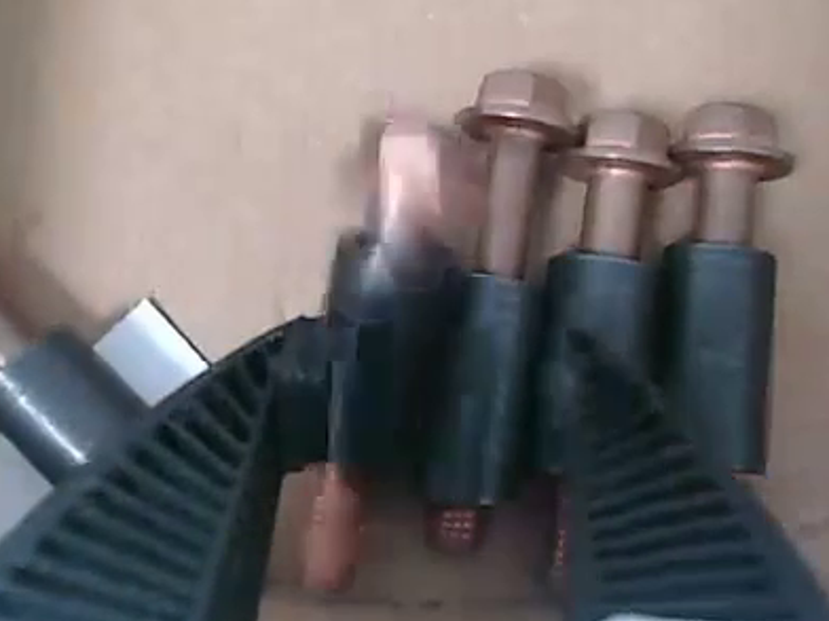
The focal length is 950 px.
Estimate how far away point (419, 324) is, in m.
0.133
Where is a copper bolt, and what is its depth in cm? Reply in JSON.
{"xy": [728, 148], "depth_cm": 15.1}
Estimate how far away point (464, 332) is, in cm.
14.1
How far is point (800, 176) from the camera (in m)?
0.168
